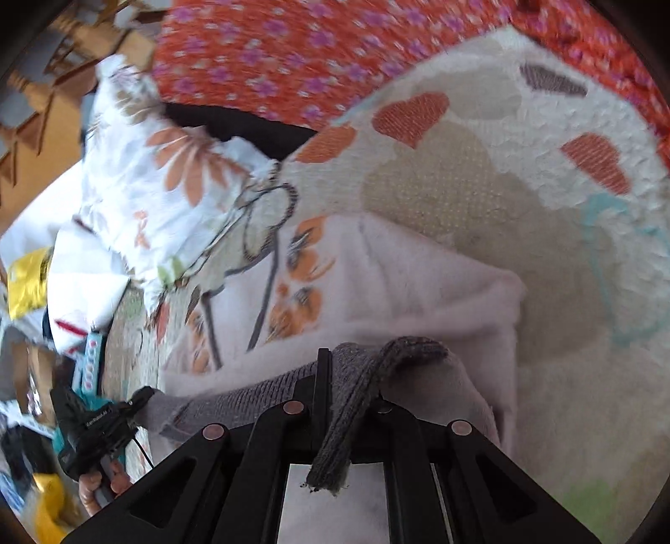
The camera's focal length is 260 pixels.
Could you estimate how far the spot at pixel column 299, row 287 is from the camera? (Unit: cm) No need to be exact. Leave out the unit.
21
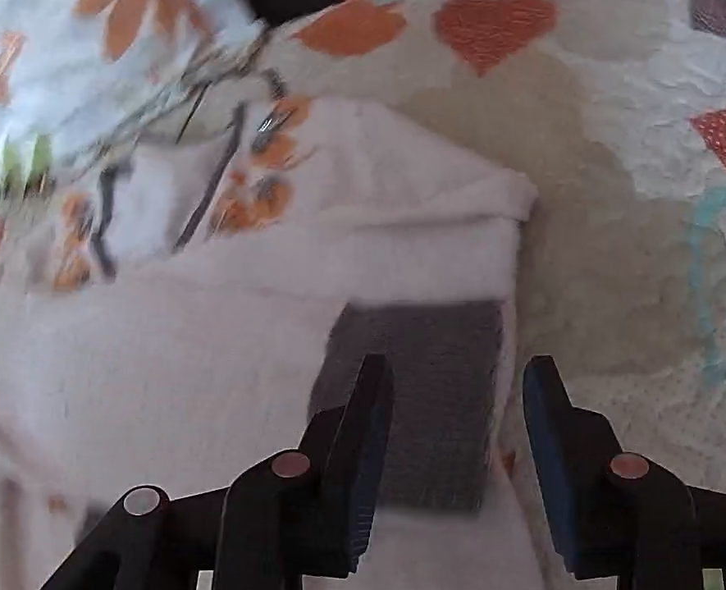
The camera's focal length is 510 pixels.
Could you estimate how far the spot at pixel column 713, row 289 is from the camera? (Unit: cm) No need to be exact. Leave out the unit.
20
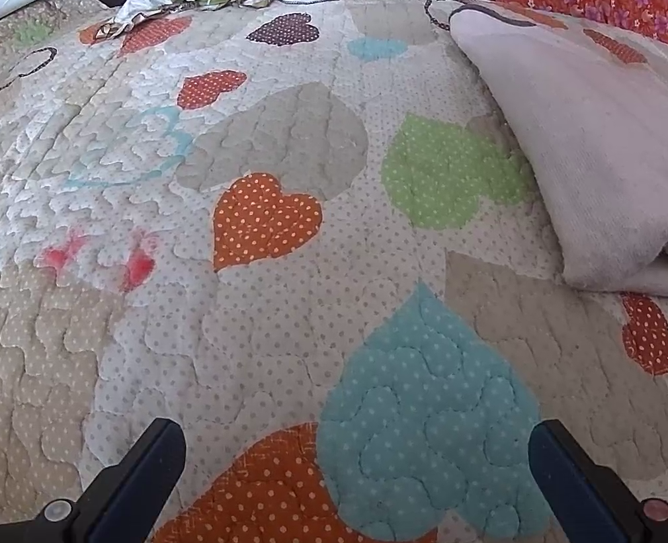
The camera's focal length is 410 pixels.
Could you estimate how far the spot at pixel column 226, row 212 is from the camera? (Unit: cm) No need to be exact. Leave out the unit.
20
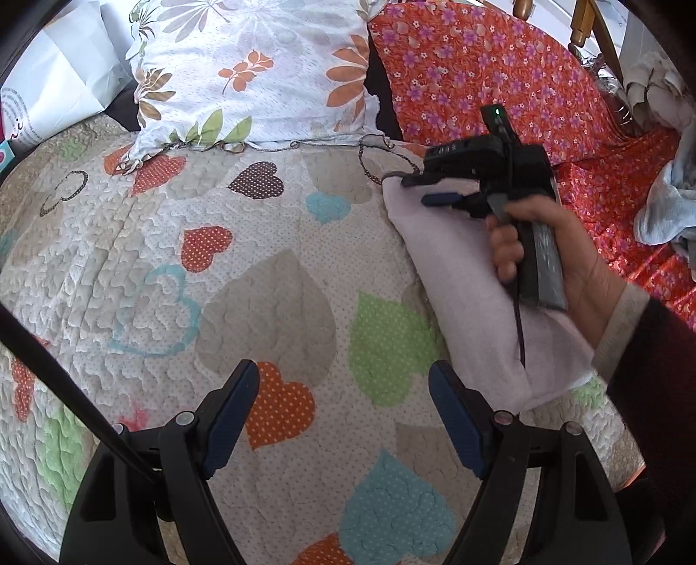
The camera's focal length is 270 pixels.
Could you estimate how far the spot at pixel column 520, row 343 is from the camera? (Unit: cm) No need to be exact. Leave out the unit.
17
